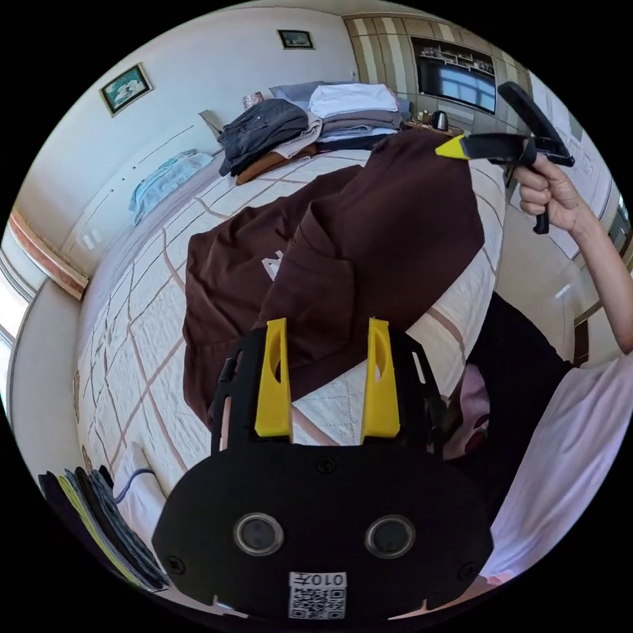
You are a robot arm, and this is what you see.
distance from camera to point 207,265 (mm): 294
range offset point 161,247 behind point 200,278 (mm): 152
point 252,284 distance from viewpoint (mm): 238
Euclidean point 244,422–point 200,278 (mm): 310
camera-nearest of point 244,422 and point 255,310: point 244,422
